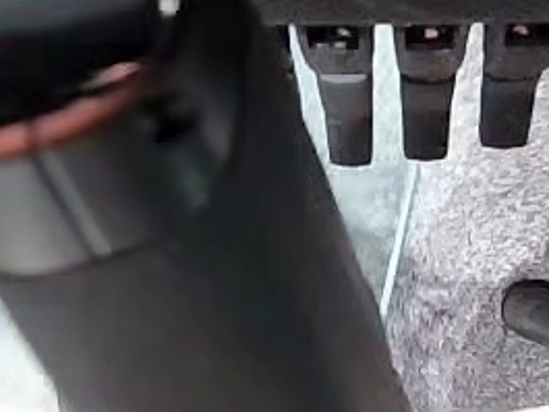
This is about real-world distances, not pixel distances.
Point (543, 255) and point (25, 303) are sixty-two centimetres apart.
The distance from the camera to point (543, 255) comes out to sixty-one centimetres.
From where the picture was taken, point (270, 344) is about eight centimetres away.
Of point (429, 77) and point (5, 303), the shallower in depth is point (5, 303).
